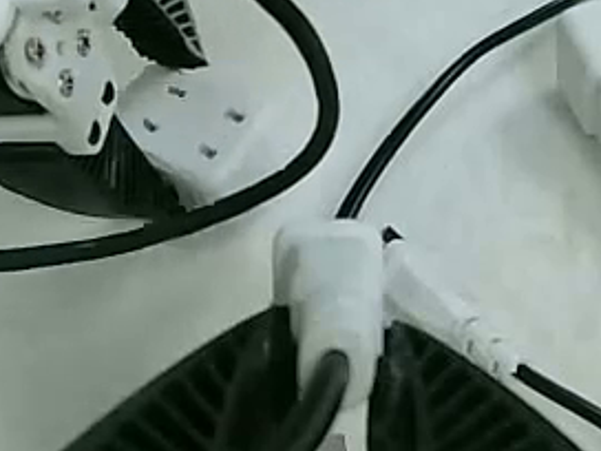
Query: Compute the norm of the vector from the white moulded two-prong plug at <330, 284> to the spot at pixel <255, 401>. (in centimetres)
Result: Around 1.9 cm.
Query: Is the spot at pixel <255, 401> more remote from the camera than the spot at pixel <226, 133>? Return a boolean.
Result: false
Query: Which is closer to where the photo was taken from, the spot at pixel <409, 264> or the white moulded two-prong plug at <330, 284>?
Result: It looks like the white moulded two-prong plug at <330, 284> is nearer.
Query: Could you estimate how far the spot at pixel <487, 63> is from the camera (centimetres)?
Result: Maybe 26.4 cm.
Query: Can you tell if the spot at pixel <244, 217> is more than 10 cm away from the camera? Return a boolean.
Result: true
